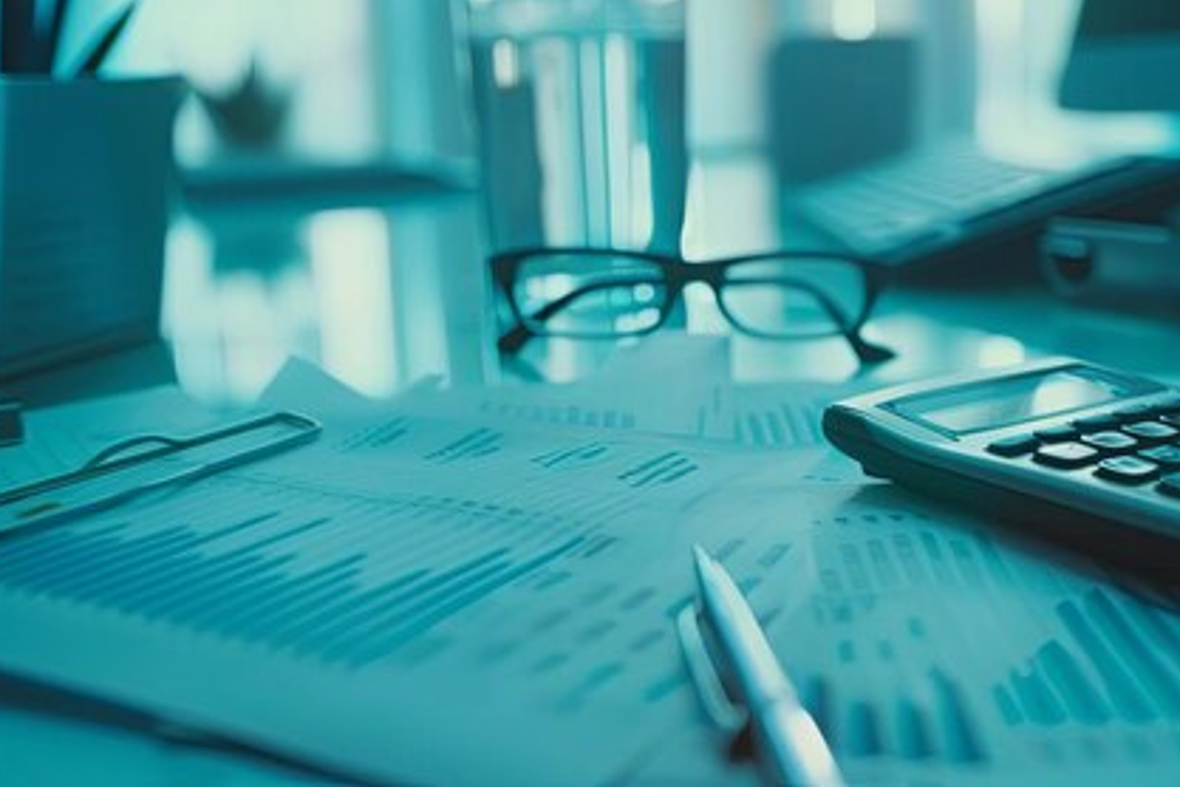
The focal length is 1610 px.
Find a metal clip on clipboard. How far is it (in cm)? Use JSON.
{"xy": [128, 474], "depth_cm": 39.3}
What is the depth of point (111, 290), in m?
0.585
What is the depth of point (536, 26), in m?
0.724
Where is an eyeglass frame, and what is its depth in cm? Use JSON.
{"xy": [677, 287], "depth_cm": 60.2}
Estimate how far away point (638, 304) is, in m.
0.619
